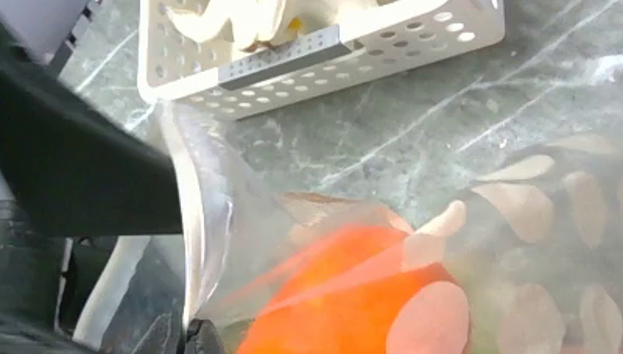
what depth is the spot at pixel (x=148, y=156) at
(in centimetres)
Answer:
20.6 cm or so.
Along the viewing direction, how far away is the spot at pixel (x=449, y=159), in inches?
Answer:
Looks like 15.5 in.
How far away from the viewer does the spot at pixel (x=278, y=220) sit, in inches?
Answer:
The spot at pixel (x=278, y=220) sits about 6.8 in away.
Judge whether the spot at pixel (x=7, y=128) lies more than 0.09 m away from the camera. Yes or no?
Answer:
Yes.
